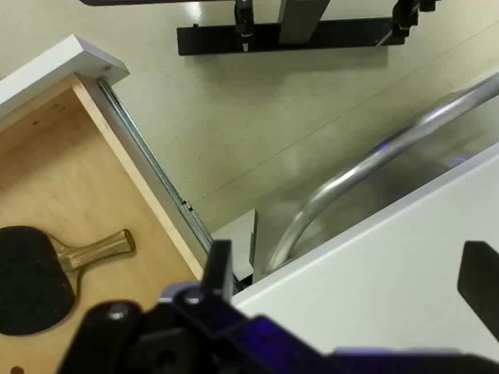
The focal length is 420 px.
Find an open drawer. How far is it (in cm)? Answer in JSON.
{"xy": [82, 190], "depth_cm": 56.8}
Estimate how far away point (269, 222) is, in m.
1.314
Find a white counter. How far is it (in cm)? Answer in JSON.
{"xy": [441, 214], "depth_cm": 43.0}
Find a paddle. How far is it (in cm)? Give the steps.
Position in the image: (15, 281)
Edges: (42, 331), (45, 232)
Span in the image = √((45 − 42)² + (331 − 232)²) = 99 px
True span ≈ 14.2 cm
Depth = focal length × true span / span in the image = 420 × 14.2 / 99 = 60.2 cm
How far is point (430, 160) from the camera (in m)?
1.172
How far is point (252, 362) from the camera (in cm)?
8.5
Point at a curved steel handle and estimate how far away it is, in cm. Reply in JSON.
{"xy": [383, 151], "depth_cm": 51.5}
